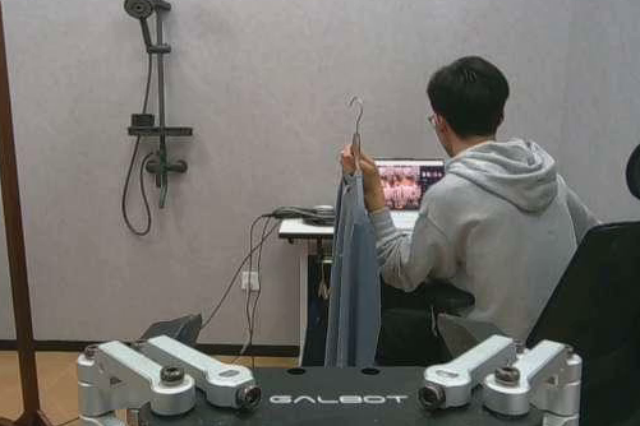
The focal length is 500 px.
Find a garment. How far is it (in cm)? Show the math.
Pixel: (502, 223)
Opposite edges: (446, 280), (532, 143)
Size in pixels = sqrt((532 - 446)**2 + (280 - 143)**2) = 162 px
True size ~ 39.7 cm
Depth = focal length * true size / size in pixels = 500 * 39.7 / 162 = 122.5 cm
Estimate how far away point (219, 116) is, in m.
2.325
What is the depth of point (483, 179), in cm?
115.1
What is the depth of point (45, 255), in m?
2.457
